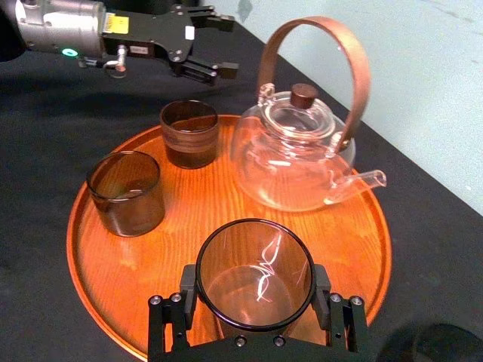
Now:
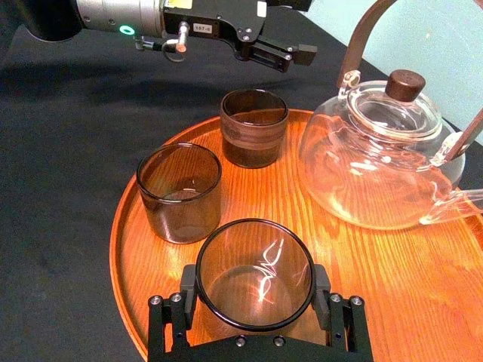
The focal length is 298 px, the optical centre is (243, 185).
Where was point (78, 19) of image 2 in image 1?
[21, 43]
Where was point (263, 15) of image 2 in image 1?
[191, 38]
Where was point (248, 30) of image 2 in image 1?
[179, 52]
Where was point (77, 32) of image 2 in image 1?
[20, 54]
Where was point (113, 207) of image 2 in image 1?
[67, 210]
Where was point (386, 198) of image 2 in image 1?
[297, 186]
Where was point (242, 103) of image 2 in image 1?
[180, 113]
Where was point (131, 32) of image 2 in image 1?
[74, 53]
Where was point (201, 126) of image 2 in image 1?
[145, 134]
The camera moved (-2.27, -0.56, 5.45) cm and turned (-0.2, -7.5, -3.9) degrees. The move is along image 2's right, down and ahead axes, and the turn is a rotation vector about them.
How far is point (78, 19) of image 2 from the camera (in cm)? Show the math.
Match in image 1: (21, 43)
Lens distortion: small
With the camera's turn undone = (21, 43) rotated by (0.2, 7.5, 3.9) degrees = (85, 41)
Shift in y = 41 - 19 = 22 px
Pixels from centre = 41 - 185 = -144 px
Depth = (focal length * move down - pixels from centre * move ahead) / shift = (298 * (-0.56) - (-144) * 5.45) / 22 = (-166.88 - (-784.8)) / 22 = 617.92 / 22 = 28.1 cm
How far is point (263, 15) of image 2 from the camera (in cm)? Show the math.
Match in image 1: (191, 38)
Lens distortion: small
With the camera's turn undone = (191, 38) rotated by (0.2, 7.5, 3.9) degrees = (240, 37)
Shift in x = 240 - 263 = -23 px
Pixels from centre = 240 - 243 = -3 px
Depth = (focal length * move right - pixels from centre * move ahead) / shift = (298 * (-2.27) - (-3) * 5.45) / (-23) = (-676.46 - (-16.35)) / (-23) = -660.11 / (-23) = 28.7 cm
